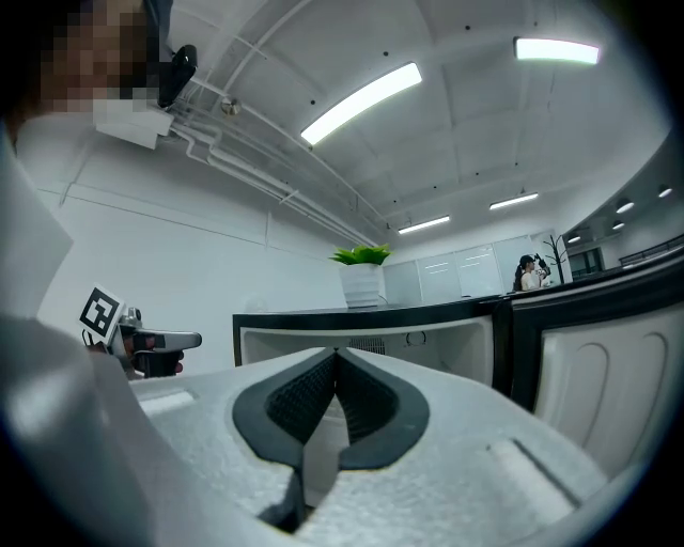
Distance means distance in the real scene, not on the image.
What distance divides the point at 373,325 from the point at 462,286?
15.337 feet

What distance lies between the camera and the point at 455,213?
3.808m

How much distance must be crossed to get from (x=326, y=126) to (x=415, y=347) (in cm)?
176.6

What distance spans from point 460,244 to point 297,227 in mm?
4118

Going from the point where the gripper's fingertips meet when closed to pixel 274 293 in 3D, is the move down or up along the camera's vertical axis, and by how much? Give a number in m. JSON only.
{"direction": "down", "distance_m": 0.288}

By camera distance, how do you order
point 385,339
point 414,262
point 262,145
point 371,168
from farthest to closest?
1. point 414,262
2. point 371,168
3. point 262,145
4. point 385,339

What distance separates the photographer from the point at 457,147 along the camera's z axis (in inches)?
82.08

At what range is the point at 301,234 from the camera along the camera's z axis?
288.1cm

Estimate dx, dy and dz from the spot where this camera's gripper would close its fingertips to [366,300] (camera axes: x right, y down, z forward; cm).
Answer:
(7.1, 2.1, 27.5)

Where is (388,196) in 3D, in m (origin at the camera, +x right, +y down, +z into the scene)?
(1.167, -1.775, 3.566)

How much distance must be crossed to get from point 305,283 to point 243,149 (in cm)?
231.9

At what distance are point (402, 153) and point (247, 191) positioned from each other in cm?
267.9

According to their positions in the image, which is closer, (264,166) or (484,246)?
(264,166)

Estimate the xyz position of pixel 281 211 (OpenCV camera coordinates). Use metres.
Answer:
(-0.994, -1.015, 2.582)

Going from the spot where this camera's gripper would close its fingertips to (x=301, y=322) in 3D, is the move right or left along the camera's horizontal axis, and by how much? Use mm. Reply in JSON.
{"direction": "left", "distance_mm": 46}

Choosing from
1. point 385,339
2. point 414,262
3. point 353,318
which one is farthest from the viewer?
point 414,262

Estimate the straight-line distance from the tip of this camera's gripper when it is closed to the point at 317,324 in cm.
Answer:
10.9

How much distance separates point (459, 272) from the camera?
370.5cm

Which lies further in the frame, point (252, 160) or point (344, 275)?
point (252, 160)

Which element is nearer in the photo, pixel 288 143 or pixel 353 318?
pixel 353 318

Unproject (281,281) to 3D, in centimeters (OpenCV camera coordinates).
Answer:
(-89.7, 17.6, 240.4)

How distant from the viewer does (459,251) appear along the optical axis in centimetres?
375.1

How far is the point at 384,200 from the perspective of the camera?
12.144ft

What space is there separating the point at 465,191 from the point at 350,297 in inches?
172.86

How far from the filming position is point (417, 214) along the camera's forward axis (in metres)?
4.070

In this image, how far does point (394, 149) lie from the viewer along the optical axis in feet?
7.583

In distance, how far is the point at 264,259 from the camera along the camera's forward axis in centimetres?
223.3
